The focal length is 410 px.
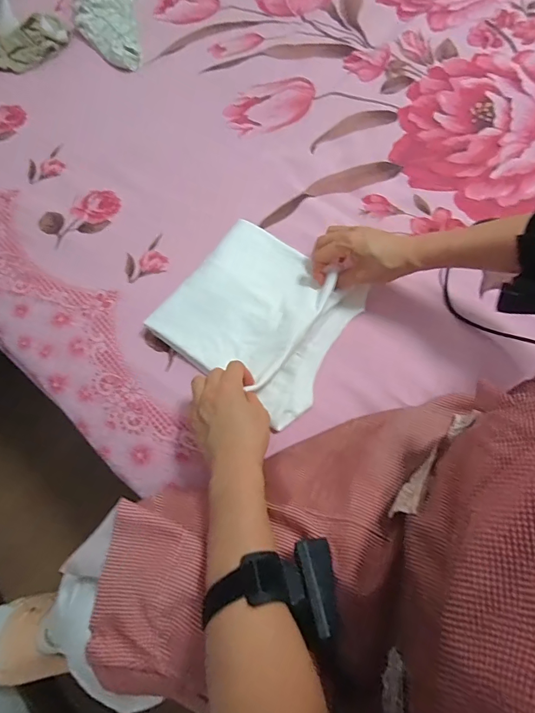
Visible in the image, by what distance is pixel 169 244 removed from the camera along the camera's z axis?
2.086 feet

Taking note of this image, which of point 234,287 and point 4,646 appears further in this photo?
point 4,646

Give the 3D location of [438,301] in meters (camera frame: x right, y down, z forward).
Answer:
(0.244, -0.080, 0.573)

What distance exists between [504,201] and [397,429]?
422 mm

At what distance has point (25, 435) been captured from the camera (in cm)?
119.6

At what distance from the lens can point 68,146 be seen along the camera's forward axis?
0.707 meters

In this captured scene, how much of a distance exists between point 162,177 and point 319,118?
0.300 m

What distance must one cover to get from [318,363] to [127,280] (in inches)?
12.21

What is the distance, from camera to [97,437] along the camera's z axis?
1.870 feet

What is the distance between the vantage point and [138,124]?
0.707 m

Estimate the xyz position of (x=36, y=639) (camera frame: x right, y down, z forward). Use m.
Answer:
(-0.351, 0.428, 0.688)

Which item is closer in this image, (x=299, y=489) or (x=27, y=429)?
(x=299, y=489)

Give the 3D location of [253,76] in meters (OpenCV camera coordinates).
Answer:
(-0.025, -0.537, 0.748)

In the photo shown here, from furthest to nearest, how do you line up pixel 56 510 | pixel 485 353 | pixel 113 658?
pixel 56 510 > pixel 485 353 > pixel 113 658

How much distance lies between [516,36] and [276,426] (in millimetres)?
863

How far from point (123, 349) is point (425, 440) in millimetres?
403

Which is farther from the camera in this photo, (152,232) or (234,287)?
(152,232)

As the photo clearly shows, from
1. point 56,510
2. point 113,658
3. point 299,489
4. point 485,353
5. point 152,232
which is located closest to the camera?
point 113,658

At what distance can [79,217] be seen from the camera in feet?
2.177

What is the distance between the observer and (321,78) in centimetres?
72.2

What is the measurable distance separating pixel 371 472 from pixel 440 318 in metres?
0.260

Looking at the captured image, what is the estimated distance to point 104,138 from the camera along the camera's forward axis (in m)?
0.709

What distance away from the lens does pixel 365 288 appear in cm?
56.8
